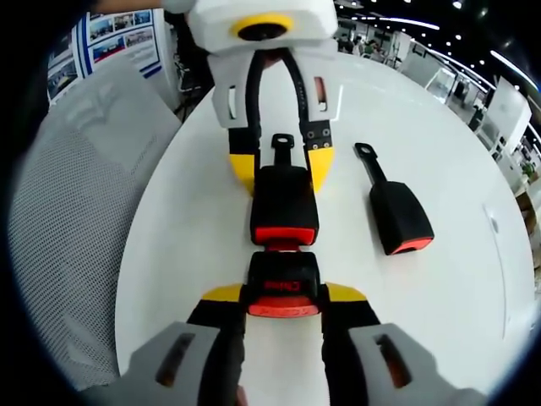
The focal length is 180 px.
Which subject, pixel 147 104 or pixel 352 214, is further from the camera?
pixel 147 104

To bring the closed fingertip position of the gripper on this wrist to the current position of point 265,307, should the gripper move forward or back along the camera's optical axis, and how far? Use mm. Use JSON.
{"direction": "back", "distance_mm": 25}

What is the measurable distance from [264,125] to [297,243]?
0.188 metres

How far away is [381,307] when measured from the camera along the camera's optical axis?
113 millimetres

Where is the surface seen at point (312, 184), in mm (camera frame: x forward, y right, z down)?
(155, 31, -20)

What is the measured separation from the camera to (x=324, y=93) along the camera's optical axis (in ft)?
0.359

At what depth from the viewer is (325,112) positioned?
4.59 inches

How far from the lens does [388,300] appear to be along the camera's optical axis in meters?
0.116

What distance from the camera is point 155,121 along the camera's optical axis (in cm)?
21.5

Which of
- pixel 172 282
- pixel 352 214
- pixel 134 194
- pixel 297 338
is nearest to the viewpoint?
pixel 297 338

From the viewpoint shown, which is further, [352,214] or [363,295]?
[352,214]

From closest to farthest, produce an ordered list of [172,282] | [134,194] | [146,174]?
[172,282] < [134,194] < [146,174]

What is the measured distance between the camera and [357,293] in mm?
86

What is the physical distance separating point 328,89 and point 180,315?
210mm

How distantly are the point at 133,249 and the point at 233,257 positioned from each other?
0.114 meters

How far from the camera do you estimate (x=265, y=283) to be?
107 mm

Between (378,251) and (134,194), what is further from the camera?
(134,194)

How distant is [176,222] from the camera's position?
15.8cm

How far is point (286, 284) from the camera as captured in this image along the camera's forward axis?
0.106 meters

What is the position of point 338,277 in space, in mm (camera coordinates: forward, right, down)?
(130, 50, 57)

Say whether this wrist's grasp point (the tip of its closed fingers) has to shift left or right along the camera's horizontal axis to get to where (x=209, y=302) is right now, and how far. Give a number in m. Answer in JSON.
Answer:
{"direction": "left", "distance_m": 0.039}

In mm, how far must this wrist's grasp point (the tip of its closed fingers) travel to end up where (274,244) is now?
35

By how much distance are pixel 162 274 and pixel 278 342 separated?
0.372 ft

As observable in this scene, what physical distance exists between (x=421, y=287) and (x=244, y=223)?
7.24 inches

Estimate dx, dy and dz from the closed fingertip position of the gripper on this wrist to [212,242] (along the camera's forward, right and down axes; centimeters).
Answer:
(2.2, -6.0, -3.1)

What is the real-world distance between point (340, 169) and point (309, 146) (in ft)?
0.256

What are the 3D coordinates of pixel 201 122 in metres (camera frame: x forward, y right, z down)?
(0.260, -0.127, -0.144)
